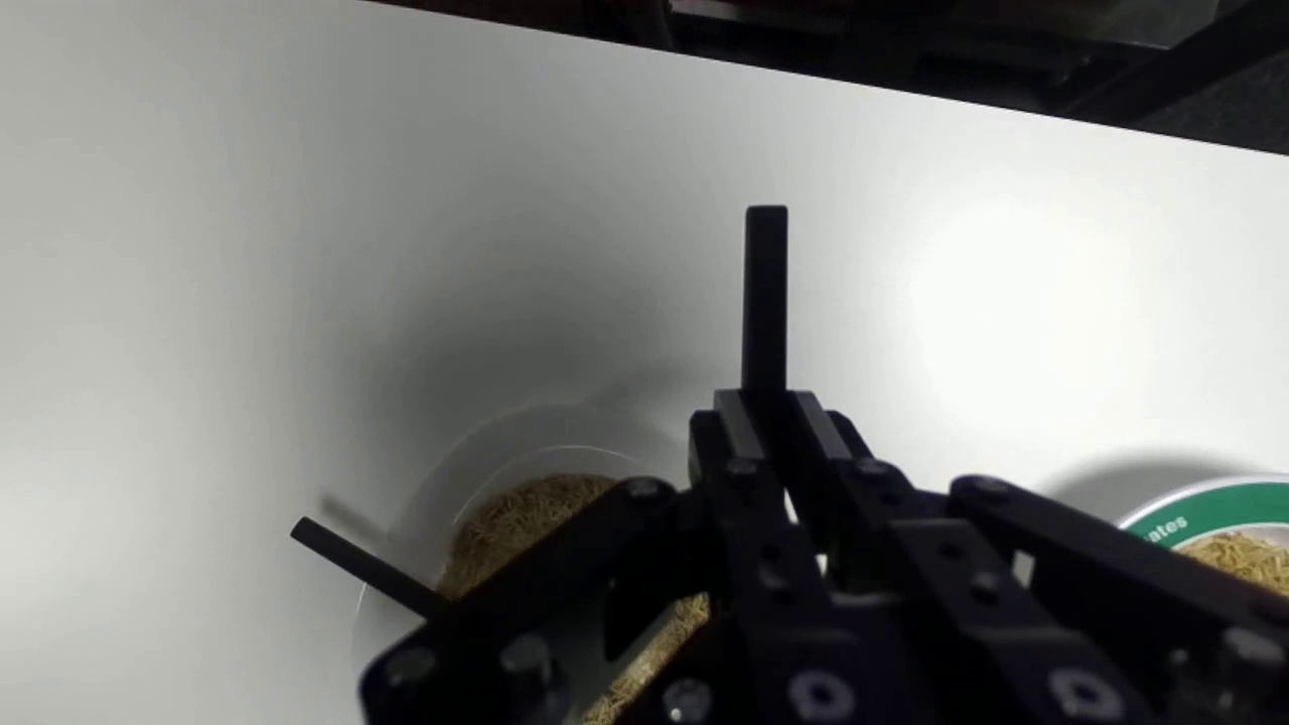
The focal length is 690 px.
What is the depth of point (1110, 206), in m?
0.315
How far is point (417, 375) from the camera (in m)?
0.366
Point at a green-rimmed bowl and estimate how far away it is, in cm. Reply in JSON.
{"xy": [1209, 512], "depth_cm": 27.3}
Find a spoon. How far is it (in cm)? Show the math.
Pixel: (765, 293)
Edge pixels: (763, 389), (767, 205)
Apparent span = sqrt((767 - 763)**2 + (389 - 205)**2) = 184 px
Real span ~ 4.4 cm
Distance = focal length * real span / apparent span = 690 * 4.4 / 184 = 16.5 cm
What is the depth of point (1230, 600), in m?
0.090
